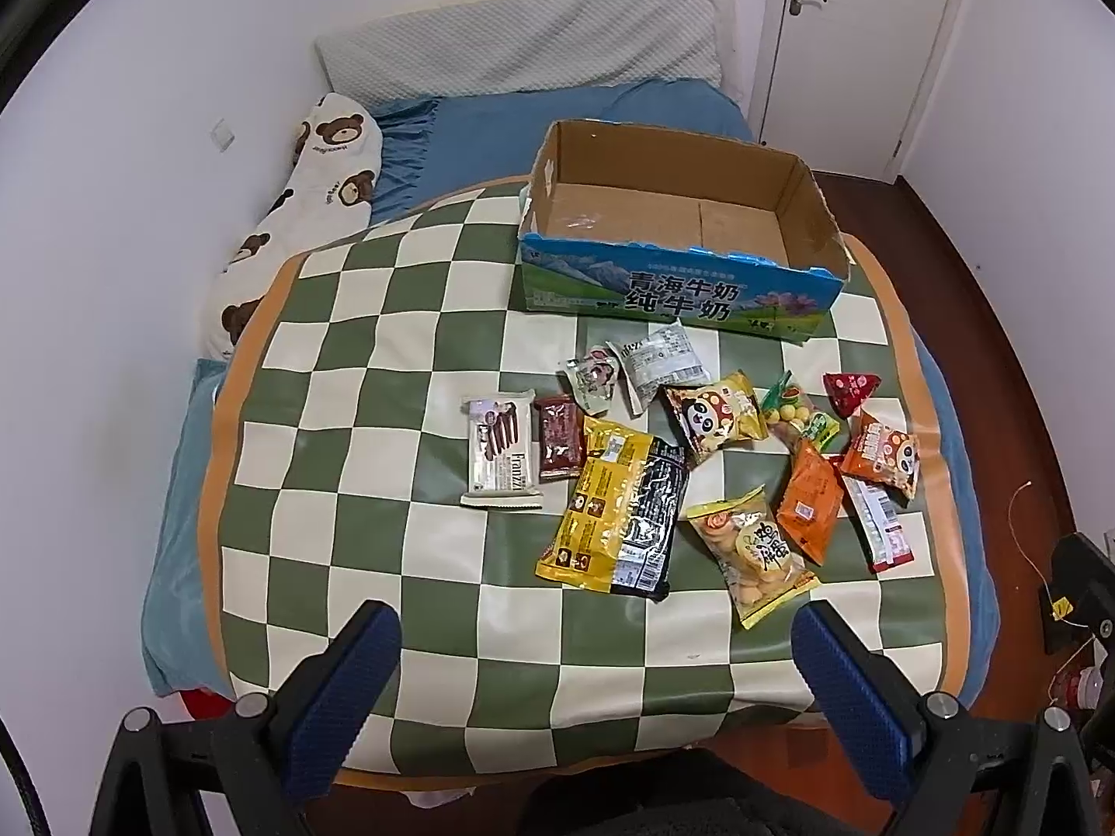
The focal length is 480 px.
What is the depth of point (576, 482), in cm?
45.6
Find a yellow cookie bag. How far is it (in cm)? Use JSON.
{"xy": [751, 551], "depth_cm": 40.9}
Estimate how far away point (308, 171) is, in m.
1.045
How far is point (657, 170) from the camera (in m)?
0.510
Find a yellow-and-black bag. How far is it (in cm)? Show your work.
Pixel: (619, 508)
Edges: (597, 593), (639, 433)
Span in pixels = √((639 − 597)² + (593 − 433)²) = 165 px
Physical span ≈ 15.7 cm
Depth = focal length × physical span ÷ span in pixels = 480 × 15.7 ÷ 165 = 45.7 cm
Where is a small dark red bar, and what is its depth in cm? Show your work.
Pixel: (558, 438)
Edges: (557, 395), (563, 479)
Span in pixels = √((563 − 557)² + (479 − 395)²) = 84 px
Physical span ≈ 8.5 cm
Depth = focal length × physical span ÷ span in pixels = 480 × 8.5 ÷ 84 = 48.6 cm
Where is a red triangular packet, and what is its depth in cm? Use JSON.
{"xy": [852, 390], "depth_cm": 48.1}
